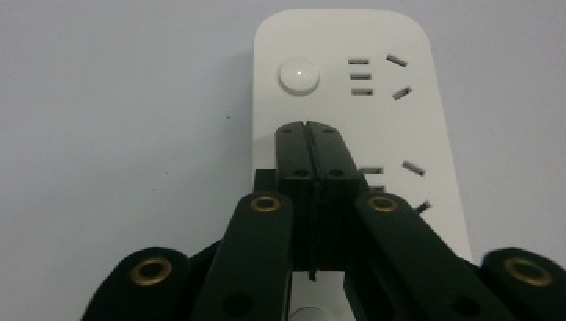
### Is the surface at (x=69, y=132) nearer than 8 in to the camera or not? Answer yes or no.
Yes

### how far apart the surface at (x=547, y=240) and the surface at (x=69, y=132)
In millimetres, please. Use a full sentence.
The Euclidean distance from the surface at (x=547, y=240) to the surface at (x=69, y=132) measures 210 mm.

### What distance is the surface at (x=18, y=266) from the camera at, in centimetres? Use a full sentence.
The surface at (x=18, y=266) has a depth from the camera of 13.0 cm.

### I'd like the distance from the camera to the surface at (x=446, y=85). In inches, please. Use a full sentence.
The camera is separated from the surface at (x=446, y=85) by 6.5 in.

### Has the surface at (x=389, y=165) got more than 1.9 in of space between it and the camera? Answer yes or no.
Yes

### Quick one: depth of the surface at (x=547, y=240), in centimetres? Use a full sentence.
Relative to the camera, the surface at (x=547, y=240) sits at a depth of 13.9 cm.

